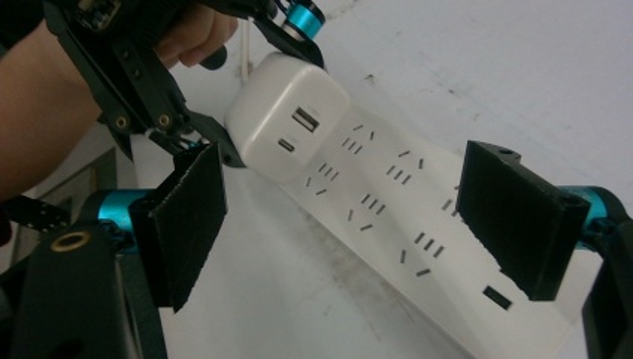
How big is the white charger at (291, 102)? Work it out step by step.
True size ~ 4.6 cm
Edges: (245, 164), (318, 67)
Apparent size = sqrt((318 - 245)**2 + (164 - 67)**2) = 121 px
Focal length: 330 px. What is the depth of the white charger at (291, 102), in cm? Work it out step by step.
Distance = focal length * true size / apparent size = 330 * 4.6 / 121 = 12.5 cm
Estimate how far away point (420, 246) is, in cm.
18.1
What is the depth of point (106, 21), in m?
0.14
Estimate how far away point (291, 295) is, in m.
0.23
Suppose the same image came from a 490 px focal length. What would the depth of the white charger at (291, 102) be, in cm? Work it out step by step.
Distance = focal length * true size / apparent size = 490 * 4.6 / 121 = 18.6 cm
